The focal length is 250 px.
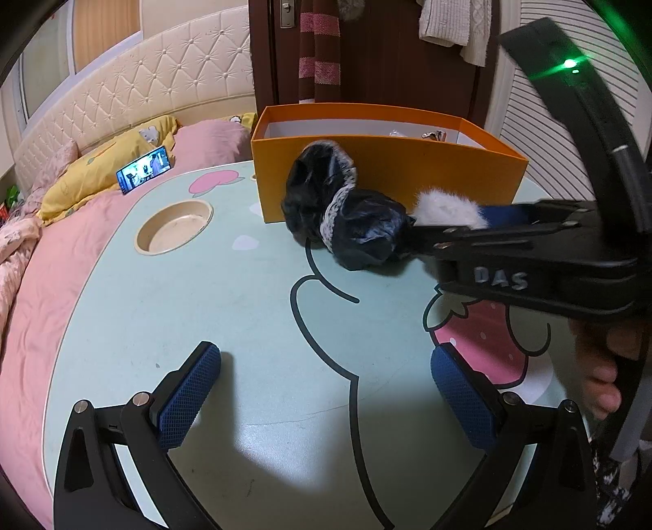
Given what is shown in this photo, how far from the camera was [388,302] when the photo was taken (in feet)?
0.442

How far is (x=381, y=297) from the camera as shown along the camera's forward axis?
13.7 cm

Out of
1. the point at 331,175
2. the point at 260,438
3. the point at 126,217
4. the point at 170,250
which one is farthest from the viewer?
the point at 126,217

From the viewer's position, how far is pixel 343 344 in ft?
0.387

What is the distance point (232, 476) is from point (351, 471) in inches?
1.95

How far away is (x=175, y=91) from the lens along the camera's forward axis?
577mm

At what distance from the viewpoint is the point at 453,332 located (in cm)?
12.0

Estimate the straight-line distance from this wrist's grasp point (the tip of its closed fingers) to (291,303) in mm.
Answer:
25

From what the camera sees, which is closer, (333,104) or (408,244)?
(408,244)

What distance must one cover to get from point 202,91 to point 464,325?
93.3cm

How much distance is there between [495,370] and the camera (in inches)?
4.00

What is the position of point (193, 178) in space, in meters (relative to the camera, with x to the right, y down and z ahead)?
(-0.155, -0.114, 0.255)

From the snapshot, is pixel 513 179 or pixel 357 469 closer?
pixel 357 469

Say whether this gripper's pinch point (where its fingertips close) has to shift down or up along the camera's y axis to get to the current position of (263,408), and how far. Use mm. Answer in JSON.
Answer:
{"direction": "down", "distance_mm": 25}

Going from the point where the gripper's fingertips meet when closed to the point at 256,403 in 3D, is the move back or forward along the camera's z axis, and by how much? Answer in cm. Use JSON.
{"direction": "back", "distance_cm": 3.3}

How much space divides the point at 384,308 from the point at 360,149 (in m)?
0.101

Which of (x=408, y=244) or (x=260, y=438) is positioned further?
(x=408, y=244)

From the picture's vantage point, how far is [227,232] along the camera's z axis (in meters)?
0.179

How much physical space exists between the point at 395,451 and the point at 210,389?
0.084 m

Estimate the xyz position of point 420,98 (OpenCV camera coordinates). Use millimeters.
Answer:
(322, -576, 630)

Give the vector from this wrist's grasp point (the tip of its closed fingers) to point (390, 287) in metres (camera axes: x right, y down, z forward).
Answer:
(0.040, -0.026, 0.012)

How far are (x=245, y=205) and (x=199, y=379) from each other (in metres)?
0.158

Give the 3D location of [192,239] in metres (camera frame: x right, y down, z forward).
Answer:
(-0.102, -0.026, 0.175)

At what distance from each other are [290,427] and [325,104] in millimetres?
279

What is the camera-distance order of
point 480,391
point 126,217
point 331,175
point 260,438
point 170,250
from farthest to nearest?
point 126,217
point 170,250
point 331,175
point 260,438
point 480,391

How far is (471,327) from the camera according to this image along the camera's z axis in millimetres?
121

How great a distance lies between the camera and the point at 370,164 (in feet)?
0.512
